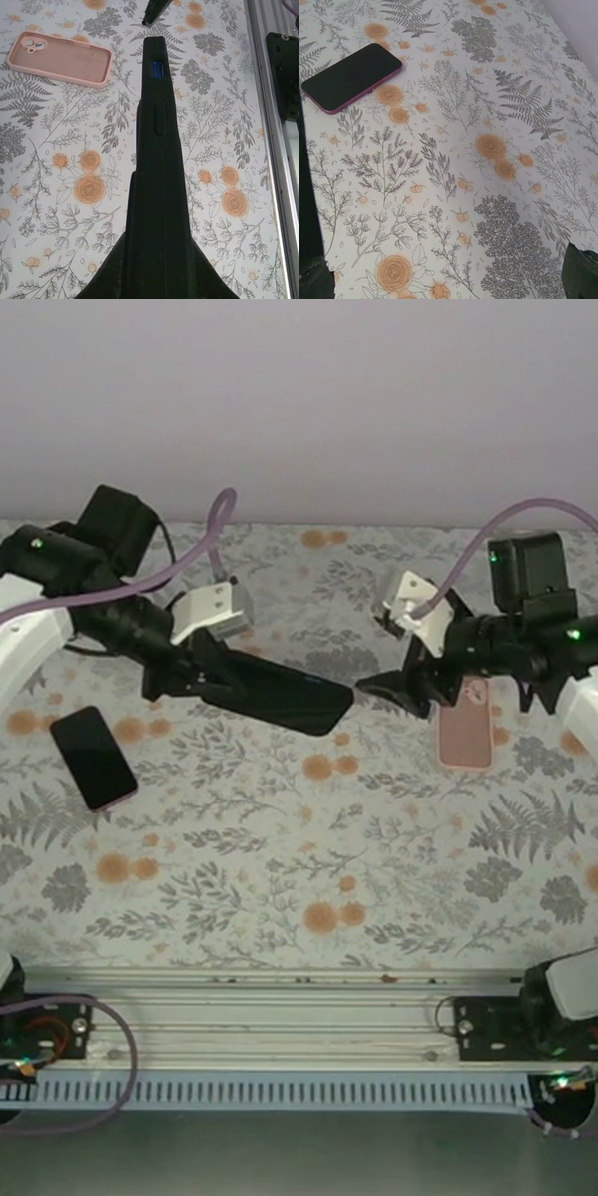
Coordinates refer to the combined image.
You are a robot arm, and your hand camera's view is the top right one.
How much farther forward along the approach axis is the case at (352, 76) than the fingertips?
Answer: 381 mm.
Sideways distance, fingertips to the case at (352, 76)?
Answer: Left: 158 mm.
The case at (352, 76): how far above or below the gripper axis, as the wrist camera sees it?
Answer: Up: 5 mm.
